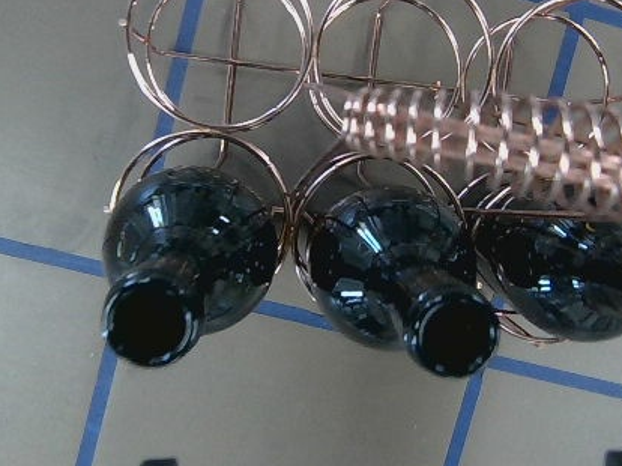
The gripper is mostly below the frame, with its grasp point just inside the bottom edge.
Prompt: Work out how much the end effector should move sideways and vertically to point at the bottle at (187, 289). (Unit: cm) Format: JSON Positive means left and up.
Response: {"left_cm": 5.4, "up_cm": 3.2}

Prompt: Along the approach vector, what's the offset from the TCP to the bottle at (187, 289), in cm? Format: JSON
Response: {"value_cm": 4.1}

